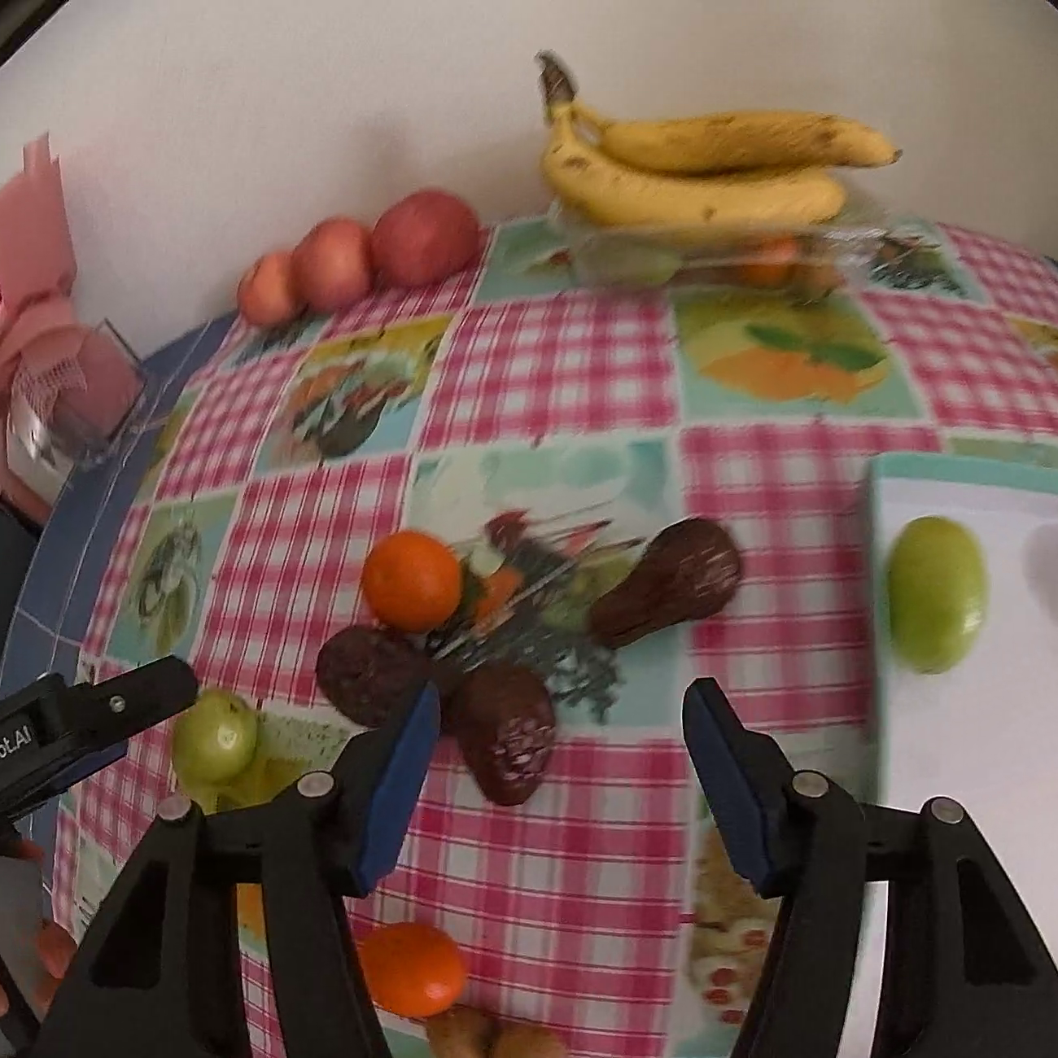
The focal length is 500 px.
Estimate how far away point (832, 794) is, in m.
0.062
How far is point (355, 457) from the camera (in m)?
0.240
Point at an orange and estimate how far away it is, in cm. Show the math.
Location: (412, 585)
Endpoints: (364, 566), (460, 597)
Size in pixels = √((460 − 364)² + (597 − 566)²) = 101 px
Actual size ≈ 3.7 cm
Depth = focal length × actual size ÷ size in pixels = 500 × 3.7 ÷ 101 = 18.3 cm
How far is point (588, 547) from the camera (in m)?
0.191
